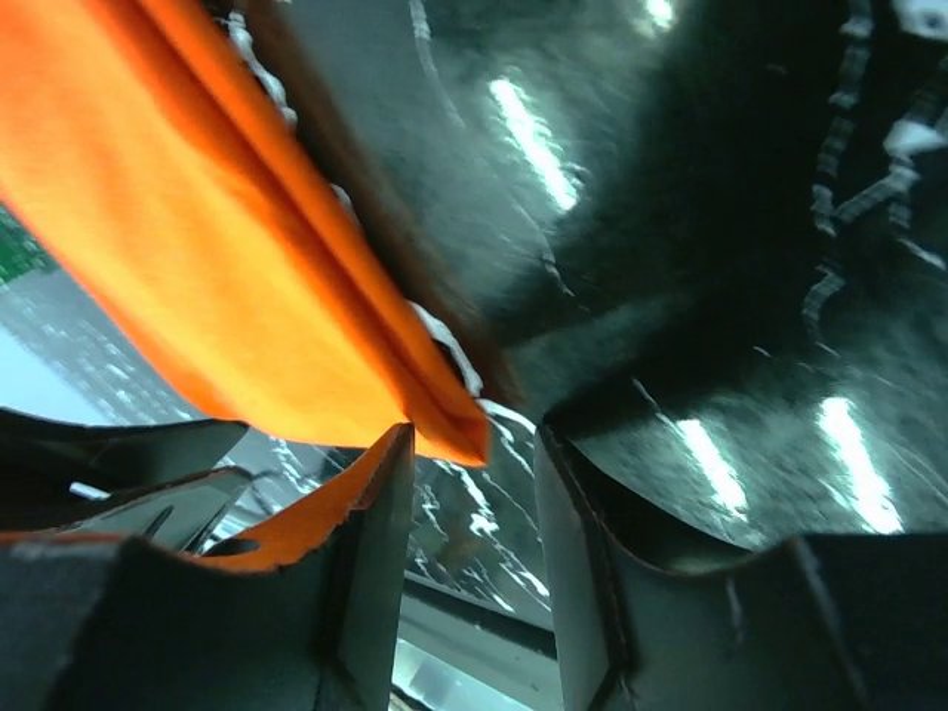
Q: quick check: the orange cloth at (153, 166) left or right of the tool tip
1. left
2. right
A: 1
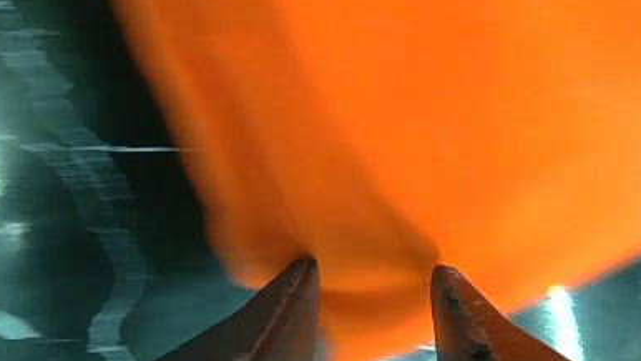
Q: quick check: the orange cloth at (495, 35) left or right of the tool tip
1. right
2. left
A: 1
